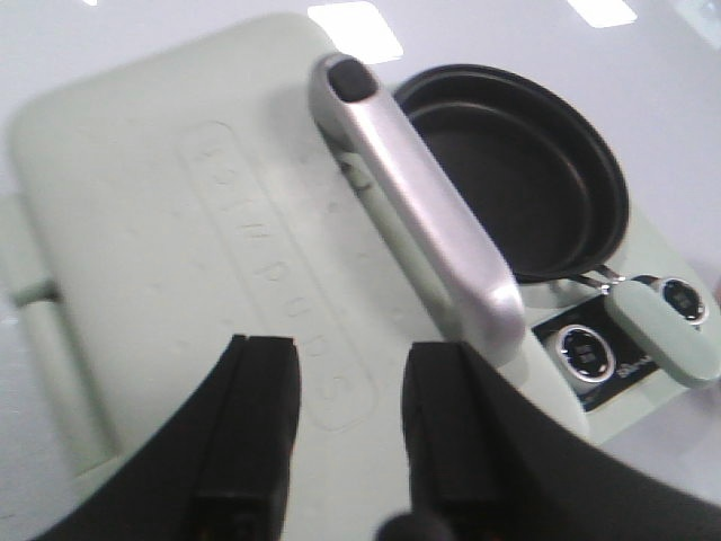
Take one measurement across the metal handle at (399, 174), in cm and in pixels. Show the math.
Physical size ≈ 14.4 cm
Opposite edges: (321, 59), (517, 348)
Apparent size = √((517 − 321)² + (348 − 59)²) = 349 px
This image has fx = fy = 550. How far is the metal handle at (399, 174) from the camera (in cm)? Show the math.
Depth = focal length × physical size ÷ apparent size = 550 × 14.4 ÷ 349 = 22.7 cm
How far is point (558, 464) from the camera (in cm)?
7.2
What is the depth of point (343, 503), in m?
0.20
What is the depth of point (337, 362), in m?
0.22
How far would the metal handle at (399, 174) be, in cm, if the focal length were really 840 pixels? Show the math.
Depth = focal length × physical size ÷ apparent size = 840 × 14.4 ÷ 349 = 34.7 cm
